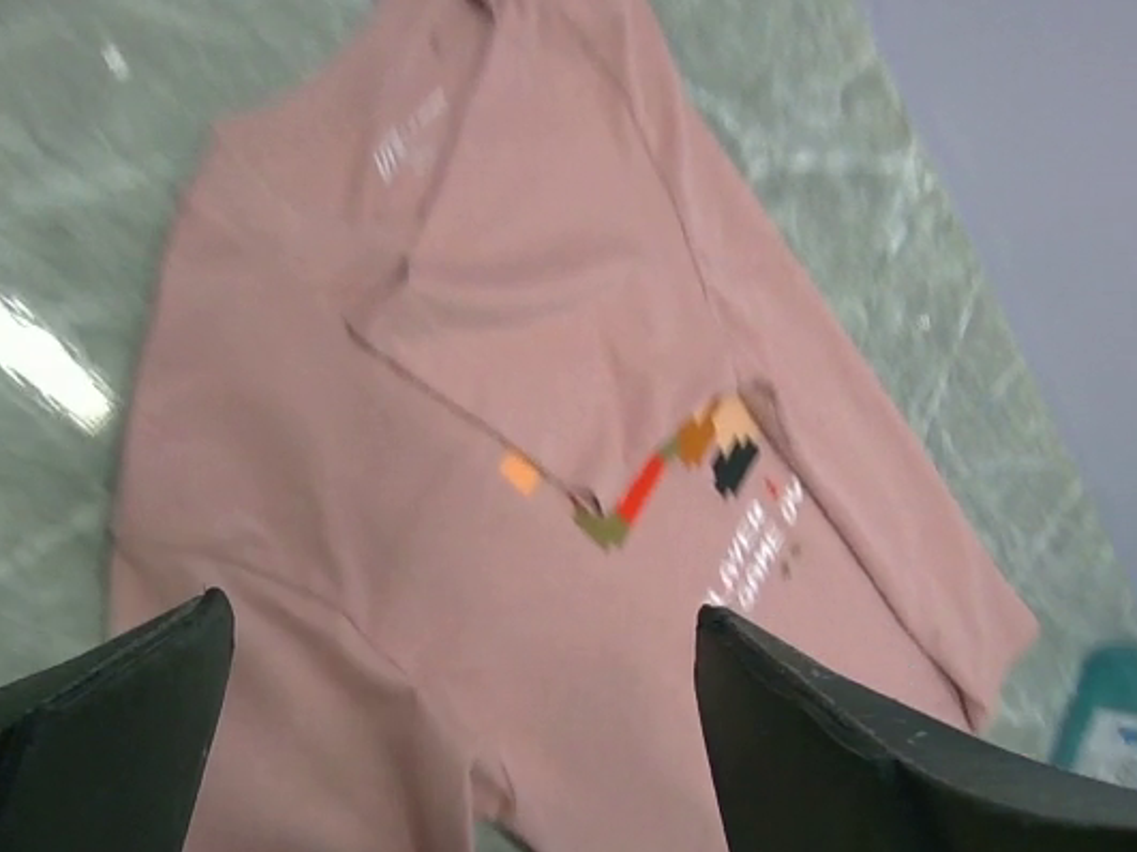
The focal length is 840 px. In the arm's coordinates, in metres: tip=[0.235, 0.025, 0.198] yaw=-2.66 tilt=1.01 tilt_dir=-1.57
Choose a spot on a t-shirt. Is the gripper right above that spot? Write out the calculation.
T-shirt: at (499, 390)
Spot straight below the gripper: (171, 550)
Gap right in the picture ≈ 0.143 m
Gap up in the picture ≈ 0.068 m
Picture right, in the arm's axes = (cos(yaw), sin(yaw)) = (cos(-2.66), sin(-2.66)) = (-0.886, -0.463)
Picture up, in the arm's axes = (-sin(yaw), cos(yaw)) = (0.463, -0.886)
Move = gap right × picture right + gap up × picture up = 0.143 × (-0.886, -0.463) + 0.068 × (0.463, -0.886) = (-0.095, -0.126) m
Target = tip + move = (0.235, 0.025) + (-0.095, -0.126) = (0.140, -0.101) m
Distance to move = √((-0.095)² + (-0.126)²) = 0.158 m
Lined up (within 0.02 m)? 0.158 ≥ 0.02, so no
